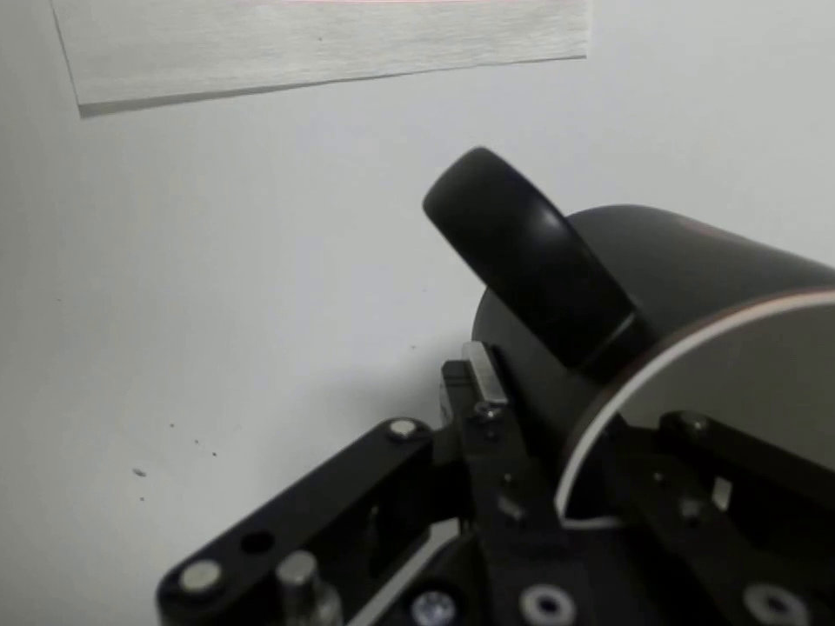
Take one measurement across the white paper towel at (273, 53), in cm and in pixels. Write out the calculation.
Physical size ≈ 19.8 cm
Endpoints: (66, 53), (585, 53)
Size in the image = 585 − 66 = 519 px
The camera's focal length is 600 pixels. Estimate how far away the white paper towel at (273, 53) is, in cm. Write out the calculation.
Depth = focal length × physical size / size in the image = 600 × 19.8 / 519 = 22.9 cm
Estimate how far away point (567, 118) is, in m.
0.233
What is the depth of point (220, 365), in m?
0.279
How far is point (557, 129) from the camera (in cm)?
23.5
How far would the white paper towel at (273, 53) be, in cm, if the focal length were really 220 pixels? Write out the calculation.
Depth = focal length × physical size / size in the image = 220 × 19.8 / 519 = 8.4 cm
